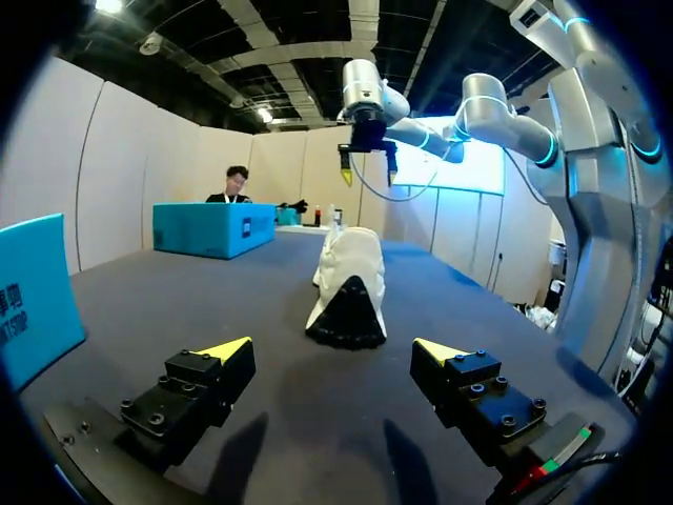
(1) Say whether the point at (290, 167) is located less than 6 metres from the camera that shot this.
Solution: yes
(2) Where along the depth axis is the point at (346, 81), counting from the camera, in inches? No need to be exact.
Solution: about 17 inches
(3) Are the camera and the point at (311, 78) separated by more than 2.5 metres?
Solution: yes
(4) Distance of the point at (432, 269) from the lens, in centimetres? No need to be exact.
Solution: about 61 centimetres
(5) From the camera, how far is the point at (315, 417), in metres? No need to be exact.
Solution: about 0.13 metres
